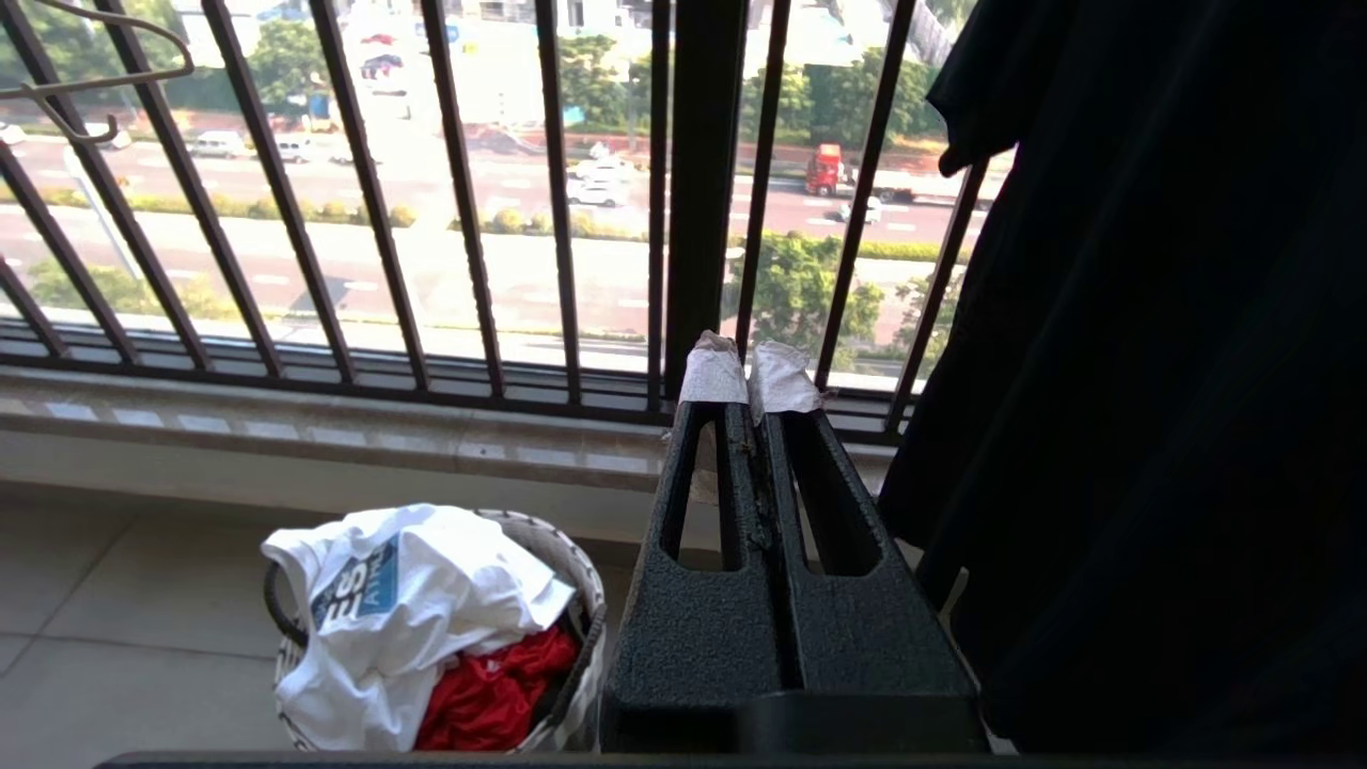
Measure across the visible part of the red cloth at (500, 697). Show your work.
Real size ≈ 9.9 cm
Edges: (455, 667), (530, 717)
Size in the image = √((530 − 455)² + (717 − 667)²) = 90 px
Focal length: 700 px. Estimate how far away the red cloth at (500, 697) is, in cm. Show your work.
Distance from the camera = focal length × real size / size in the image = 700 × 9.9 / 90 = 77.0 cm
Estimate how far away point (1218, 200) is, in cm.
35.3
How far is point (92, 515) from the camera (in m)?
1.310
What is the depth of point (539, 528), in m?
0.941
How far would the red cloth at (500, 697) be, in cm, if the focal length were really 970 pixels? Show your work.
Distance from the camera = focal length × real size / size in the image = 970 × 9.9 / 90 = 106.7 cm
